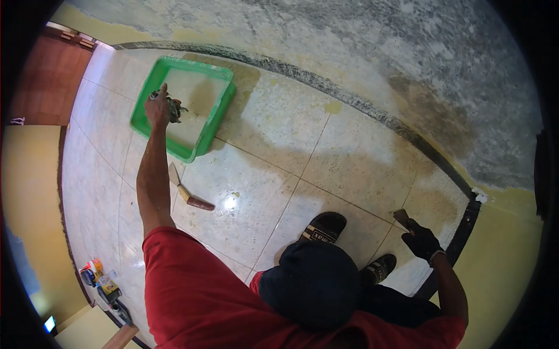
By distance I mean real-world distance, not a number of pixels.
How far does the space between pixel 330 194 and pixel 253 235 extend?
30.3cm

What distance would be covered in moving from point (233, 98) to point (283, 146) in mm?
244

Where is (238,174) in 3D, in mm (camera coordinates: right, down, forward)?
(-125, -2, 590)

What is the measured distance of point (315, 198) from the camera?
56.6 cm

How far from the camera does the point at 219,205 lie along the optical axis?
23.92 inches

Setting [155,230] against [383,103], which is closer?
[155,230]

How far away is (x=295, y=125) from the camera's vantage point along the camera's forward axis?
0.55m

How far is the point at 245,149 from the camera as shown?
57.8cm

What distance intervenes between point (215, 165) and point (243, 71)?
35.2 cm

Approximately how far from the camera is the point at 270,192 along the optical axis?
0.58m

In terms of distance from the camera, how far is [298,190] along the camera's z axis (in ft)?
1.88

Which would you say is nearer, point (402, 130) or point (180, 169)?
point (402, 130)

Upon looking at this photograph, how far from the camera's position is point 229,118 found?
1.901 feet

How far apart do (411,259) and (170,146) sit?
3.377 feet

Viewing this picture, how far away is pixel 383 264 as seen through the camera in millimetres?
512

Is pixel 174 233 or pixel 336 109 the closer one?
pixel 174 233

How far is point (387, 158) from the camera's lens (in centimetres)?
52.2

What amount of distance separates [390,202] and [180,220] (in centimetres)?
80.5

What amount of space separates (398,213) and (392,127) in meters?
0.28

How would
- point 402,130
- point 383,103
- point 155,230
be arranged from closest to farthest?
point 155,230 < point 383,103 < point 402,130

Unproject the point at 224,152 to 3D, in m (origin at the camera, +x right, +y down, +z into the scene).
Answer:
(-0.174, -0.078, 0.588)

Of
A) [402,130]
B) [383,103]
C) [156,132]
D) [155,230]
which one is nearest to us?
[155,230]

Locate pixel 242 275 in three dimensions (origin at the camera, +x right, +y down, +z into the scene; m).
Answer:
(-0.134, 0.405, 0.630)
